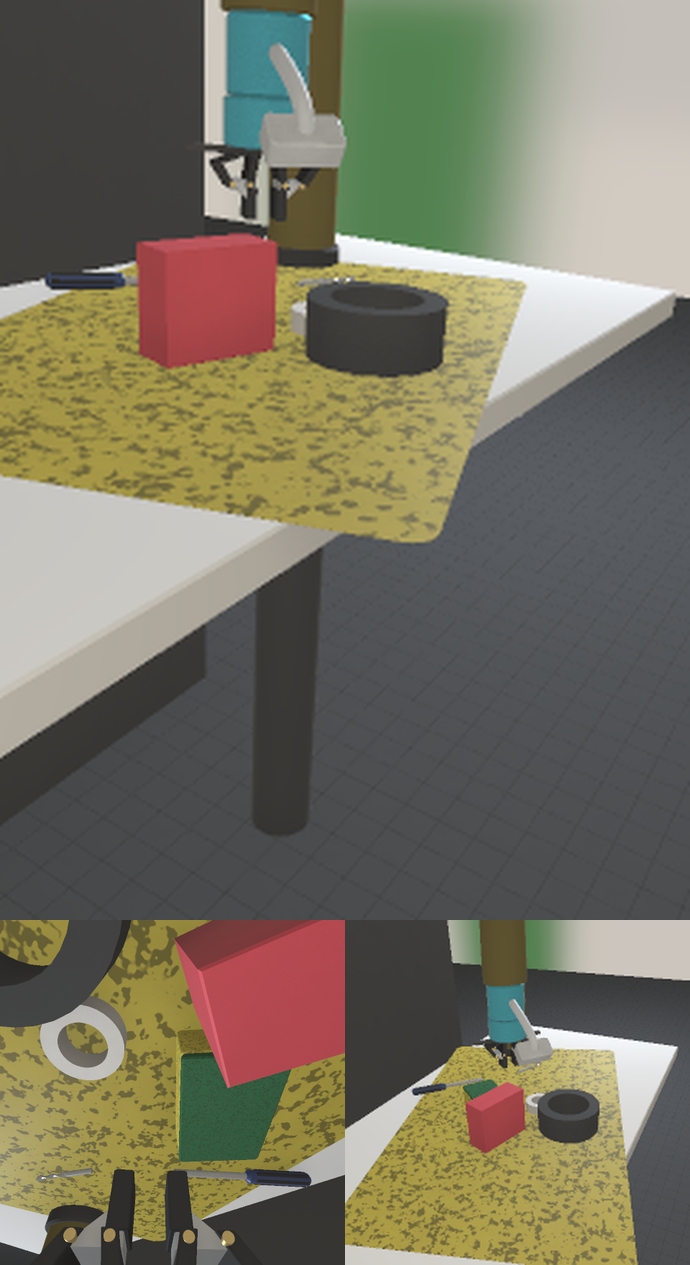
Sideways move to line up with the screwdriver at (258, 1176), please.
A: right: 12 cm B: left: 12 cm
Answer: A
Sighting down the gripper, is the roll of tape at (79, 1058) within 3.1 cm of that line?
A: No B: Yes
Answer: A
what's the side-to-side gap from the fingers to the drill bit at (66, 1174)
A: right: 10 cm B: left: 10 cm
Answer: B
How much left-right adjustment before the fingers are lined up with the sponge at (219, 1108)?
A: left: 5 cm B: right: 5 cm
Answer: B
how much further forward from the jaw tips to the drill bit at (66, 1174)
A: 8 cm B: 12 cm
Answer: A
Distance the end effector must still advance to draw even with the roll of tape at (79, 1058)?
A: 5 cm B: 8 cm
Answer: B
